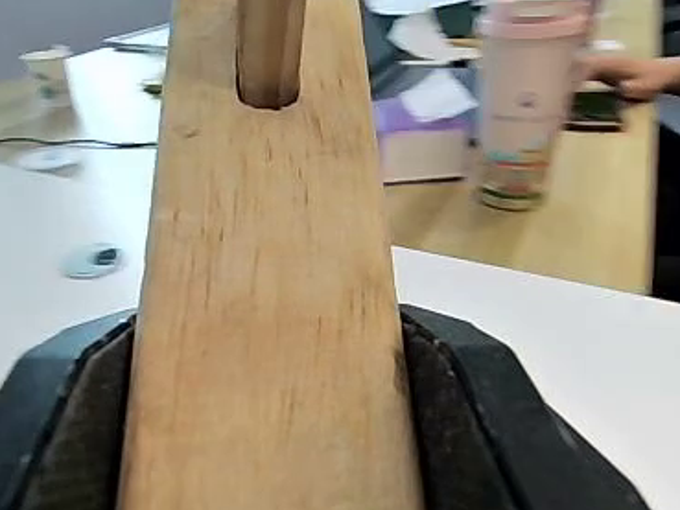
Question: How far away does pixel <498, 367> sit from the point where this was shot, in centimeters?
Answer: 7.2

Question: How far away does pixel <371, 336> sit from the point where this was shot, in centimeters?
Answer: 8.6

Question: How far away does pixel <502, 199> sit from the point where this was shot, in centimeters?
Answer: 60.0

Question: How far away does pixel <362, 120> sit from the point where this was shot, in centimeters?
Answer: 10.9

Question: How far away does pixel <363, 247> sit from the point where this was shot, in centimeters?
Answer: 9.5

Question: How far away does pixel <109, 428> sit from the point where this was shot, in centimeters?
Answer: 7.0

